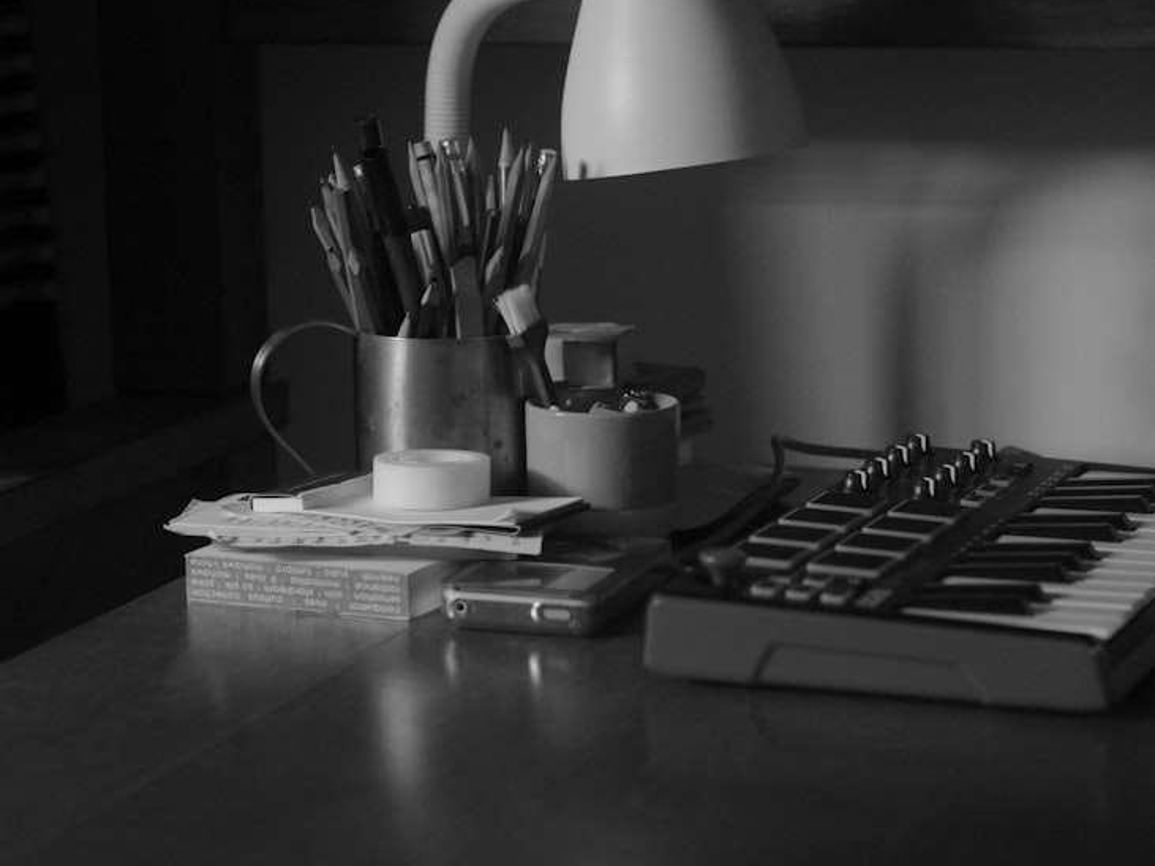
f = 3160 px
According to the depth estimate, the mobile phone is 1.41m from the camera.
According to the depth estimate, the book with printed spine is 1.44m from the camera.
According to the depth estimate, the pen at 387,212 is 1.54m from the camera.
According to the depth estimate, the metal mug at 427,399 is 1.54m from the camera.
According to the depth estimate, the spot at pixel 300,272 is 2.07m from the camera.
